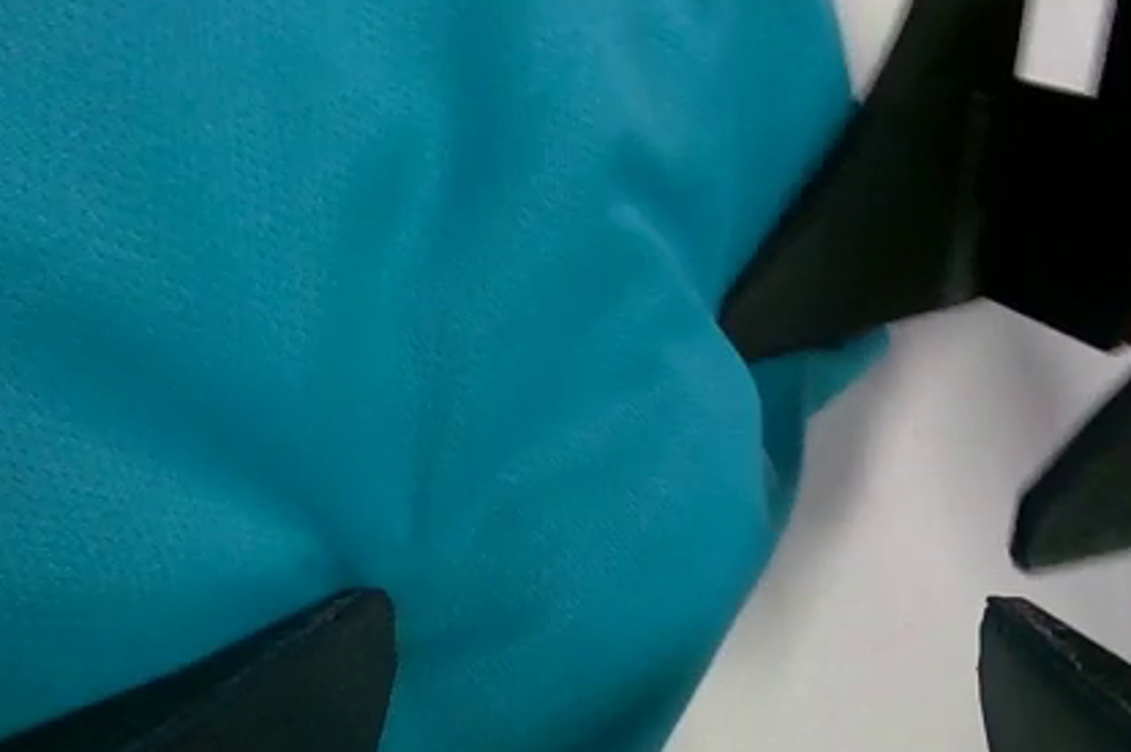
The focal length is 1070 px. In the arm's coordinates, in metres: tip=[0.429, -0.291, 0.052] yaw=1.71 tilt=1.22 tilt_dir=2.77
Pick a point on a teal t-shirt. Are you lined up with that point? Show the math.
Teal t-shirt: at (271, 243)
Spot straight below the gripper: (553, 614)
Gap right in the image: about -0.048 m
Gap up in the image: about 0.046 m
Image right, in the arm's axes = (cos(yaw), sin(yaw)) = (cos(1.71), sin(1.71)) = (-0.139, 0.990)
Image up, in the arm's axes = (-sin(yaw), cos(yaw)) = (-0.990, -0.139)
Move = gap right * image right + gap up * image up = -0.048 * (-0.139, 0.990) + 0.046 * (-0.990, -0.139) = (-0.039, -0.054) m
Target = tip + move = (0.429, -0.291) + (-0.039, -0.054) = (0.390, -0.345) m
Distance to move = sqrt((-0.039)^2 + (-0.054)^2) = 0.067 m
Lined up (within 0.02 m)? 0.067 >= 0.02, so no
